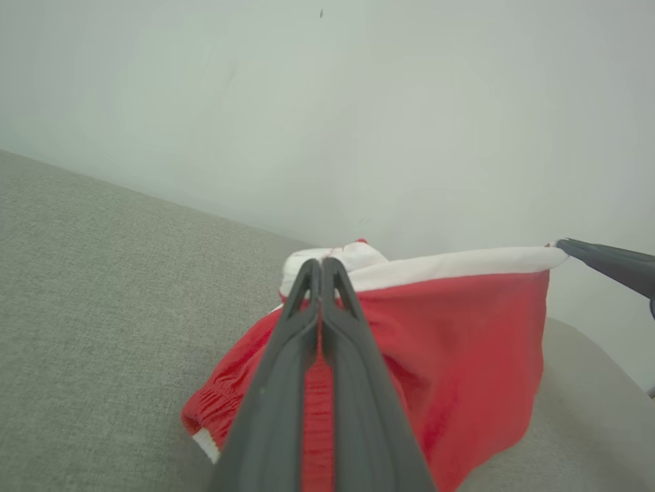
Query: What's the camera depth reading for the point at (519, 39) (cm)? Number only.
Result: 49.5
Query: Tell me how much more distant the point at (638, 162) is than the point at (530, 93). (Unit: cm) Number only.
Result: 9.2
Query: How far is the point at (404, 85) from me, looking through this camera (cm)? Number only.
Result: 49.8
